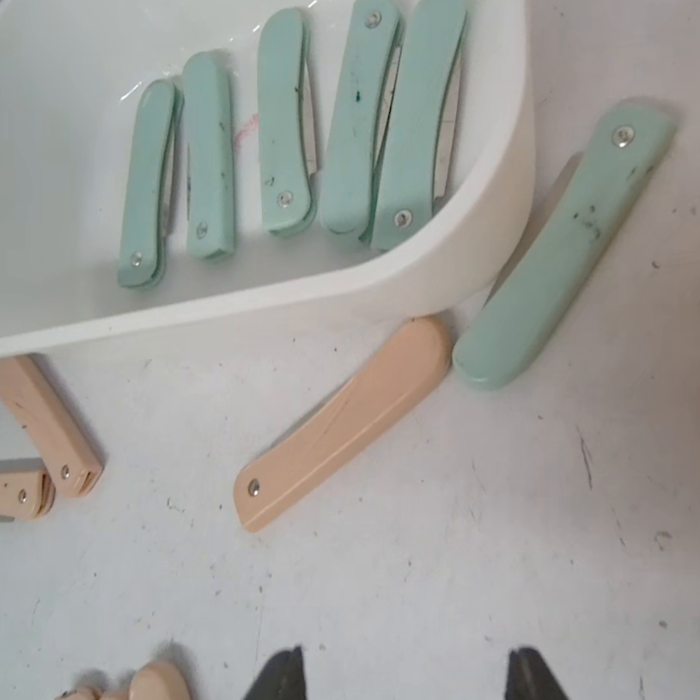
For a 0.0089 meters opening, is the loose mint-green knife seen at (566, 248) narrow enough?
nope
